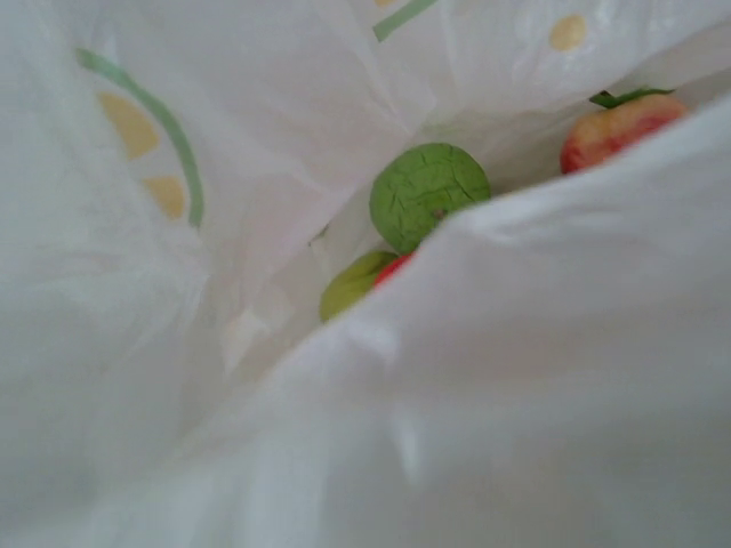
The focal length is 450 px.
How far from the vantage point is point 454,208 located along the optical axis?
0.24 m

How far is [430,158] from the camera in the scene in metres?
0.25

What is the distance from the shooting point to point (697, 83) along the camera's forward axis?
0.24m

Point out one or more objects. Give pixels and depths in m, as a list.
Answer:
- red apple (617, 128): 0.210 m
- green fruit (428, 194): 0.247 m

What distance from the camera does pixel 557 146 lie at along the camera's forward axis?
27.3 centimetres

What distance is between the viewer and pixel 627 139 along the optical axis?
8.19 inches

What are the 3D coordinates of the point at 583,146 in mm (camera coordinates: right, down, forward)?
(108, -61, 219)

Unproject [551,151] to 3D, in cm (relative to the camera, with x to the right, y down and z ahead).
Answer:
(11.6, -7.4, 27.5)

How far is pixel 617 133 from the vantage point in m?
0.21

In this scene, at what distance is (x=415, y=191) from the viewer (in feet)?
0.82

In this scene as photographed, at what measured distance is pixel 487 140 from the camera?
0.30 m
